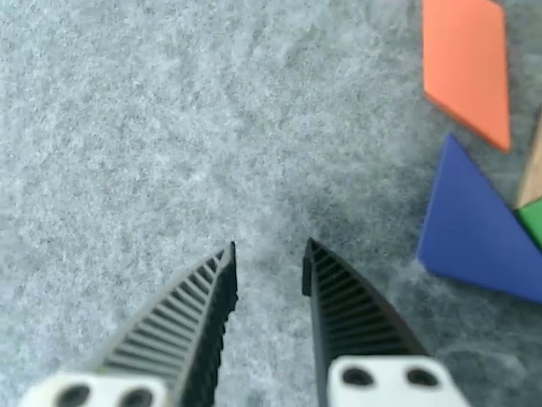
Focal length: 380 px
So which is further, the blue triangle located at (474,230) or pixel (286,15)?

Pixel (286,15).

